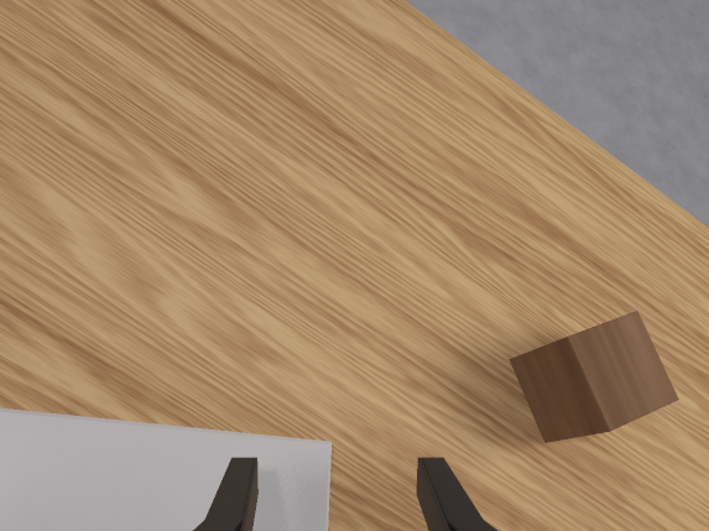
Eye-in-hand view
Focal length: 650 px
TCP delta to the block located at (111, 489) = left: 6.3 cm, down: 1.7 cm, forward: 2.6 cm
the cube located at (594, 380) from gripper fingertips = 12.1 cm
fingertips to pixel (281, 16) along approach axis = 15.5 cm
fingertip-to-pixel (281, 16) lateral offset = left: 1.9 cm
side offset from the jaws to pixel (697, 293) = right: 17.5 cm
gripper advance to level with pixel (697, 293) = 15.9 cm
